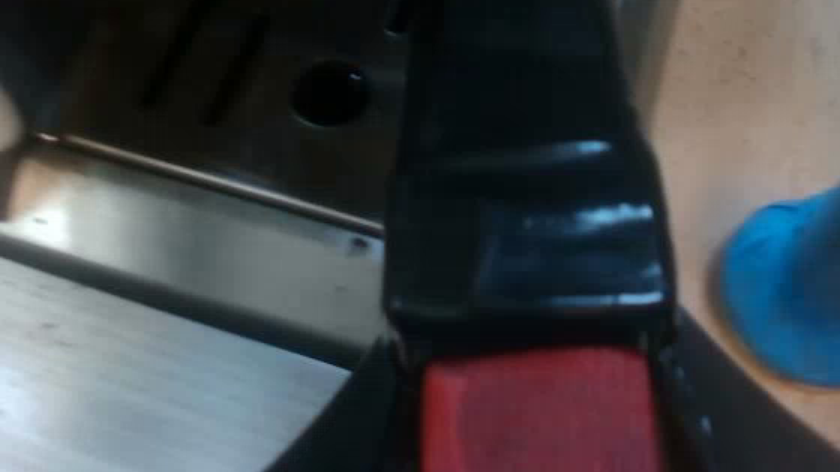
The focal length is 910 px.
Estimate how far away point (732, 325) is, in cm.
24.5
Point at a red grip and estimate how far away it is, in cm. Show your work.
Location: (558, 418)
Endpoints: (422, 417), (654, 417)
Span in the image = 654 - 422 = 232 px
Physical span: about 2.1 cm
Depth = focal length * physical span / span in the image = 910 * 2.1 / 232 = 8.2 cm
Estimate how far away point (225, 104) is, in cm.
21.0
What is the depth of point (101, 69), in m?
0.214
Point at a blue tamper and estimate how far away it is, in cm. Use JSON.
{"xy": [818, 270], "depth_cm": 21.5}
